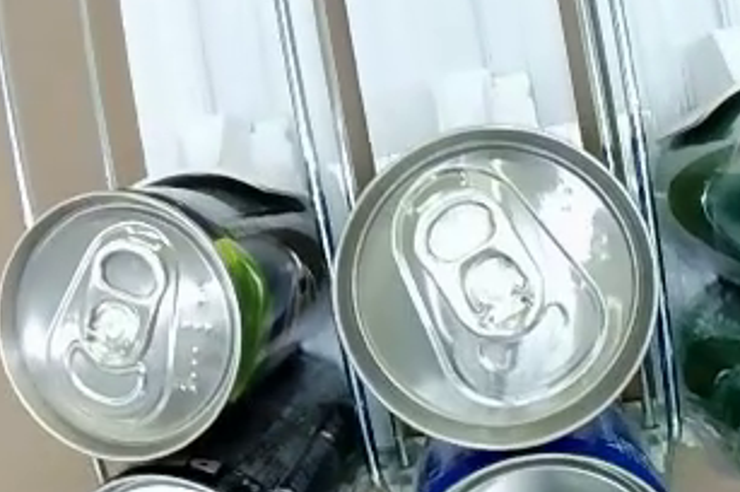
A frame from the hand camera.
The physical width of the can at pixel (495, 297) comes out to 2.0 in.
Measured point to point, the rack at pixel (302, 47) and the can at pixel (495, 297) are 6.2 in apart.
